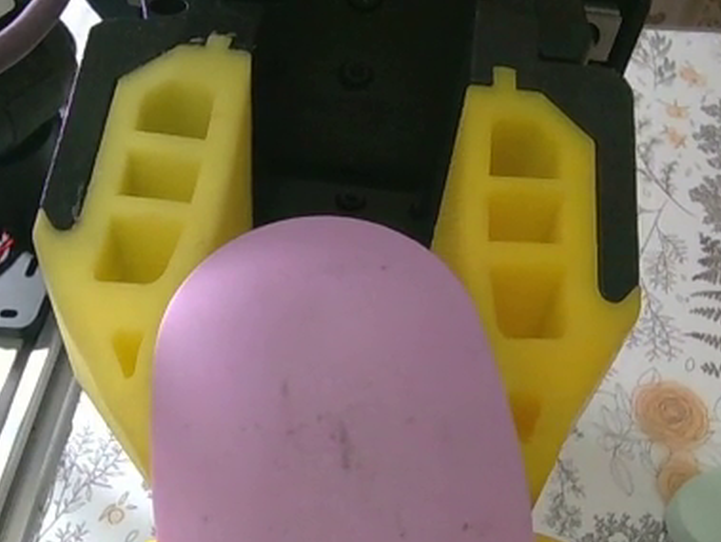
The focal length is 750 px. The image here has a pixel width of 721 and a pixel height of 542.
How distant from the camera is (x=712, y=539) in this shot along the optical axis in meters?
0.335

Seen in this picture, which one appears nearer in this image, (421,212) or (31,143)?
(421,212)

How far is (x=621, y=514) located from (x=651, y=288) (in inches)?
5.86

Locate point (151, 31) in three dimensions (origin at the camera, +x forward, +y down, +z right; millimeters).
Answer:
(116, -37, -33)

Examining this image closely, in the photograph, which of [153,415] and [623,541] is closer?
[153,415]

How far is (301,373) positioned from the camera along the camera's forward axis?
0.262 feet

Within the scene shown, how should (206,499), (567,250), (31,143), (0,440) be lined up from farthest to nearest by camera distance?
(31,143)
(0,440)
(567,250)
(206,499)

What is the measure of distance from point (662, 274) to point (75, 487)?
360 millimetres

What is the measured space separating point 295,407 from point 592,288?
1.86 inches

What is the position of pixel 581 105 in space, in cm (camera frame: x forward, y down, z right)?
(11.4, -2.5, 3.3)

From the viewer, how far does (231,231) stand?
0.110m

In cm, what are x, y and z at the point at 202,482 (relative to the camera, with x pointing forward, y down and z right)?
(7.5, 2.2, -1.6)

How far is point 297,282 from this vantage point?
0.285 ft

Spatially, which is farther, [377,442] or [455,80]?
[455,80]

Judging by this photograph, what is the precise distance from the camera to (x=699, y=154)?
528 mm

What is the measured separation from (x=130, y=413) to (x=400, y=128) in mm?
81

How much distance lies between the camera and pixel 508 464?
0.254ft

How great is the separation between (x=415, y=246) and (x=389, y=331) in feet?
0.051

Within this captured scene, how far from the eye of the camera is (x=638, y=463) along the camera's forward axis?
38.4 centimetres

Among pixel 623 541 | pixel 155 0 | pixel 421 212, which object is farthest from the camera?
pixel 623 541

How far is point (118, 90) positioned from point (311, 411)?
6.1cm

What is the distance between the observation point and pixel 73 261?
98 mm

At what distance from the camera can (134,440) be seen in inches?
3.69
